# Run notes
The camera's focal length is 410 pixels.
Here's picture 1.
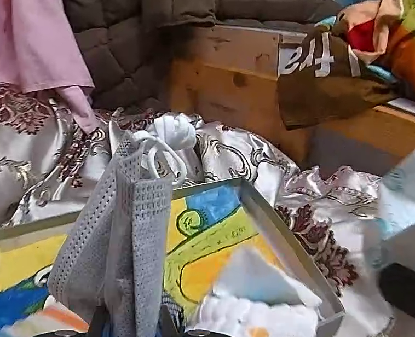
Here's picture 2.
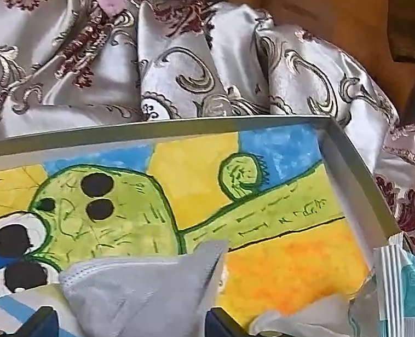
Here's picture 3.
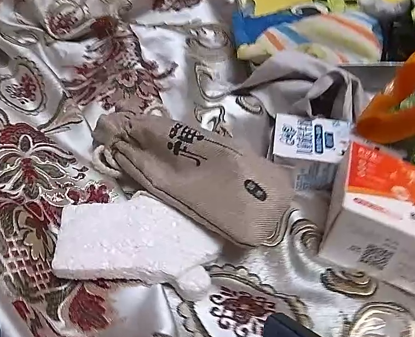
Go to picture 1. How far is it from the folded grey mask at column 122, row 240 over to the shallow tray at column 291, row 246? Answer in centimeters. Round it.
34 cm.
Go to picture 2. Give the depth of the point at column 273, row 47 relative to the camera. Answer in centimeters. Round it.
39 cm.
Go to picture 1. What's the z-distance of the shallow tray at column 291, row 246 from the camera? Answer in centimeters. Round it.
44 cm.
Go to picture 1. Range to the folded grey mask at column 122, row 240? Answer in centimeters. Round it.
13 cm.
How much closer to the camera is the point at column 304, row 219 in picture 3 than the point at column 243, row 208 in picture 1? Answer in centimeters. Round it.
25 cm.
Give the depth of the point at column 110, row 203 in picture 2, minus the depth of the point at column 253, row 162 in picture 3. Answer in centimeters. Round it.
5 cm.
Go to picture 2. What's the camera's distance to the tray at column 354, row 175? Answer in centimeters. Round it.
30 cm.
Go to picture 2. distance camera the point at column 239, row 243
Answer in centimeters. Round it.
28 cm.
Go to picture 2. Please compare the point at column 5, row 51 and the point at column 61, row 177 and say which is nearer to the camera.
The point at column 61, row 177.
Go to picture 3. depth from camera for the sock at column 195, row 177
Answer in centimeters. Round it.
25 cm.
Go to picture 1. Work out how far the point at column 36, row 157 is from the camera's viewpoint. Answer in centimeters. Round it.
61 cm.
